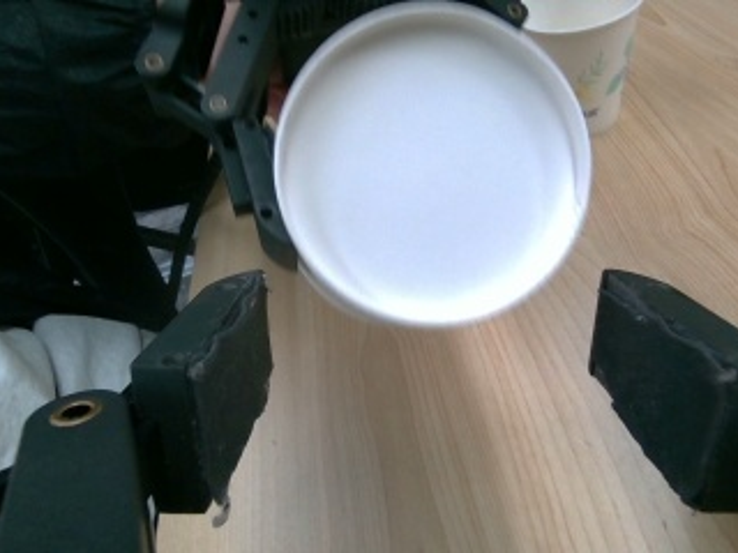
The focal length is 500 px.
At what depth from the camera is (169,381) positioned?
66mm

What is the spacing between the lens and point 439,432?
0.770 feet

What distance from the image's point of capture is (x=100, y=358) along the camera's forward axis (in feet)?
1.173

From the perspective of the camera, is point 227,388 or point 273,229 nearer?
point 227,388

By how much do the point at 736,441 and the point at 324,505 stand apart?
199 mm

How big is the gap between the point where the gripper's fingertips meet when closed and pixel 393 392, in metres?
0.153

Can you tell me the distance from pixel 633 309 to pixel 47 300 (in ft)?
1.413

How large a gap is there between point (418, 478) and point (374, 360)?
6.8 cm

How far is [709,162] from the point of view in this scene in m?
0.284

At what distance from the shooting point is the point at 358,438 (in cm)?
24.6

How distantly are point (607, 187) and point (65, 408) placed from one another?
303 millimetres

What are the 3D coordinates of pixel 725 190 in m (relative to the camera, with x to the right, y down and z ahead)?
(0.199, -0.048, 0.269)

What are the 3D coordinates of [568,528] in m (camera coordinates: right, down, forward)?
(0.078, 0.099, 0.192)

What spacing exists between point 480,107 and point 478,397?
16.1 centimetres

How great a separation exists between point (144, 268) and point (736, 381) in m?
0.509

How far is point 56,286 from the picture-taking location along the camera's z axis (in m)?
0.410

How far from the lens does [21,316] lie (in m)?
0.377

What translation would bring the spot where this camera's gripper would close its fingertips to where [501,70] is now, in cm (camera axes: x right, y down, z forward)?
(1.6, -5.3, 0.0)

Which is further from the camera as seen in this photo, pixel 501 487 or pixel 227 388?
pixel 501 487

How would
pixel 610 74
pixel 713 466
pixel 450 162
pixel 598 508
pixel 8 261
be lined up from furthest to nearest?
pixel 8 261
pixel 610 74
pixel 598 508
pixel 450 162
pixel 713 466

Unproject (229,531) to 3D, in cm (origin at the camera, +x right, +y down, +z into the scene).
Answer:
(-6.5, 12.0, 23.8)

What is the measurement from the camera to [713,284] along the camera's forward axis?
9.29 inches

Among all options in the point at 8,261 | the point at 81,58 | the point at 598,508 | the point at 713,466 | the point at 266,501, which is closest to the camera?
the point at 713,466

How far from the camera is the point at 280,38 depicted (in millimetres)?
172

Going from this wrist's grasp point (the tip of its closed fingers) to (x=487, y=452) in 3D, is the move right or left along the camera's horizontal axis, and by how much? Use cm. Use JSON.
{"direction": "right", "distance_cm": 3.9}

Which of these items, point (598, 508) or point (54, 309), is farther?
point (54, 309)

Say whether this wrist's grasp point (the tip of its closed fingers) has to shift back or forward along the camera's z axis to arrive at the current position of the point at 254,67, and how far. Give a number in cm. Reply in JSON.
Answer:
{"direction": "forward", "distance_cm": 3.9}
